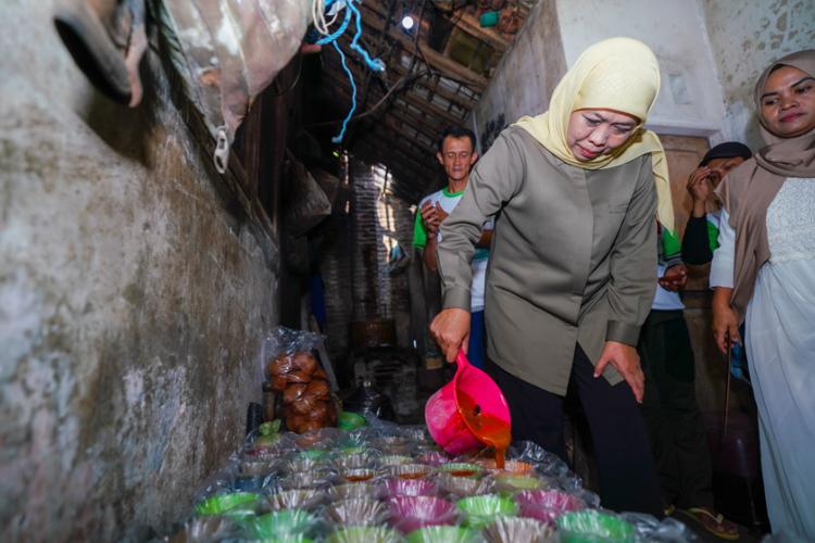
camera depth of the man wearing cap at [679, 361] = 2.30 m
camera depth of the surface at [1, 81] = 0.82 m
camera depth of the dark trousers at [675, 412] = 2.23 m
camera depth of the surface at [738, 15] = 2.80 m
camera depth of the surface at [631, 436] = 1.52 m
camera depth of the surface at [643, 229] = 1.71 m
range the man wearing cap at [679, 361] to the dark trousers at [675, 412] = 0.22 m
